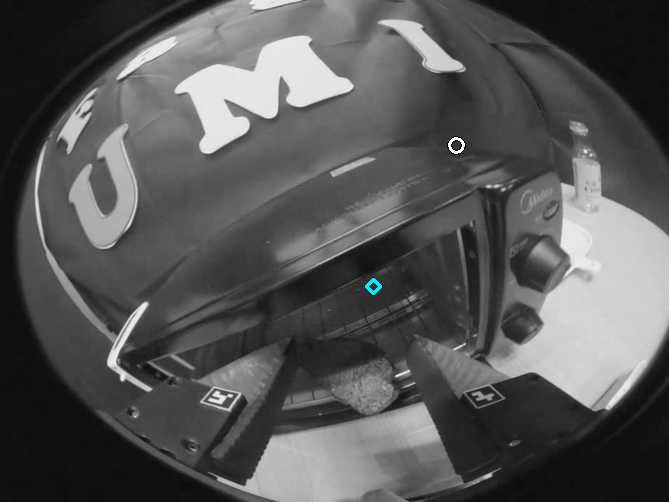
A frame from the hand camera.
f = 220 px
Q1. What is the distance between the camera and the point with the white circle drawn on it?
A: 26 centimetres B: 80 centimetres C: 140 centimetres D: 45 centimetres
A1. D

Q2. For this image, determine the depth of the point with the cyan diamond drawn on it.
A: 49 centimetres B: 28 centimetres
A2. B

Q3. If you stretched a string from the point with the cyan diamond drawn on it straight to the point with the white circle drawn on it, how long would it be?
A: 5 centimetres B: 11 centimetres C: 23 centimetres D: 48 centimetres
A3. D

